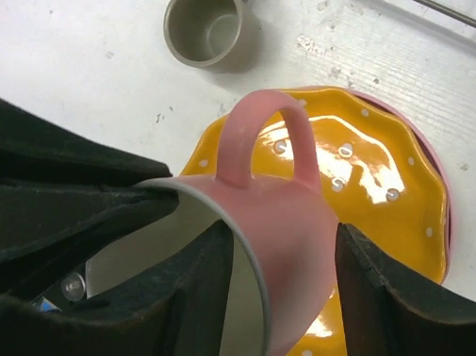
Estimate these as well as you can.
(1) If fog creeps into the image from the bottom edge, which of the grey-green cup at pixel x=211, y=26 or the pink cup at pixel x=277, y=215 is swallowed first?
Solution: the pink cup
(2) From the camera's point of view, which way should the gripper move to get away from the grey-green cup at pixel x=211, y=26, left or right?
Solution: right
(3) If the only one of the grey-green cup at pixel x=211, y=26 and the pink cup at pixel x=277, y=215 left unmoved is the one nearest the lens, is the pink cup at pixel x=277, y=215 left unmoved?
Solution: yes
